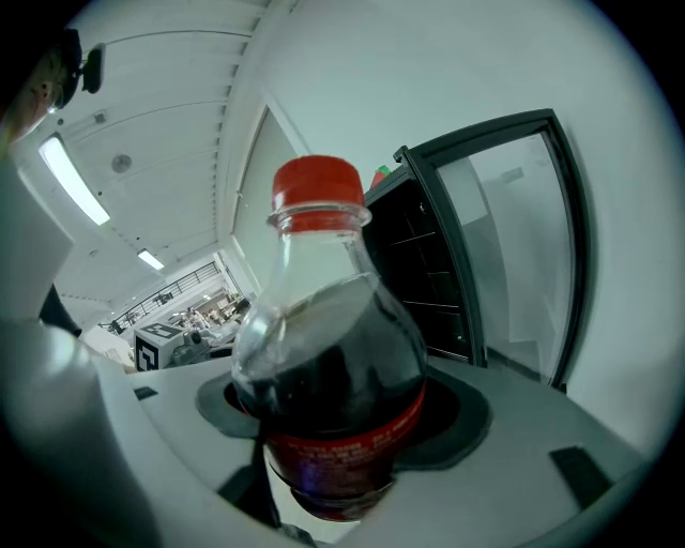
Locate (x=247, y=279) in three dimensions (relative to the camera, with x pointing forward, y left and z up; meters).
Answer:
(3.793, 2.404, -0.139)

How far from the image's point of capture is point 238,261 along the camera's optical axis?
144.59 inches

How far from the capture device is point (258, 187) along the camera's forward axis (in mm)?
1824

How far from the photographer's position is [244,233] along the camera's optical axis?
285.4 cm

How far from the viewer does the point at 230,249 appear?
12.050 feet

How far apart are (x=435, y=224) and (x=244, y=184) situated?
2742 mm

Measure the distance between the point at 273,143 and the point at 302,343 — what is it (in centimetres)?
194.2

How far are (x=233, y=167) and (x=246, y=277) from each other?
2706mm

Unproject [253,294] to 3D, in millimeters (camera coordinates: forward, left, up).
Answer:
(4015, 2385, -549)

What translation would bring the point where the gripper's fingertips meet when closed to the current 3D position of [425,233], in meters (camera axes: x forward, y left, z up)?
(0.556, -0.379, 0.234)

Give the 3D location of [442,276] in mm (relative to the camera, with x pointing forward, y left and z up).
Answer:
(684, -470, -10)

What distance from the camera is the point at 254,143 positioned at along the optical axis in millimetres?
1492

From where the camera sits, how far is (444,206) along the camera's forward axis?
9.04 inches

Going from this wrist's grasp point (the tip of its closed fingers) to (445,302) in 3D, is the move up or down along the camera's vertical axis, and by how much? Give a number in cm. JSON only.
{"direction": "down", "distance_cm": 8.7}

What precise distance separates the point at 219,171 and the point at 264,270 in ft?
6.100

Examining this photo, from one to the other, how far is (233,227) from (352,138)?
3494 millimetres

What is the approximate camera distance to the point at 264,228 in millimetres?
2179

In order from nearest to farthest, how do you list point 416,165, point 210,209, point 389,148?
1. point 416,165
2. point 389,148
3. point 210,209

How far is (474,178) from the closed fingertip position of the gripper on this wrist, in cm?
36.2

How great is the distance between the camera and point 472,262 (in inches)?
9.75

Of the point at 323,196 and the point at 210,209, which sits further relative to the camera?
the point at 210,209

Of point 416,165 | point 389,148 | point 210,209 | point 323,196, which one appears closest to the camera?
point 323,196

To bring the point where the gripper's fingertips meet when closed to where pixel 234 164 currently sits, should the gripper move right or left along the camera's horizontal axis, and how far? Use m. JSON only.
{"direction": "left", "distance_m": 1.472}

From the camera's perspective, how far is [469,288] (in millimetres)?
255

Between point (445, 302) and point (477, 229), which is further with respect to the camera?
point (445, 302)

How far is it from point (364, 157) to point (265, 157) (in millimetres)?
1405

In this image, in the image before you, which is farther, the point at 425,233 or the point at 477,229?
the point at 425,233
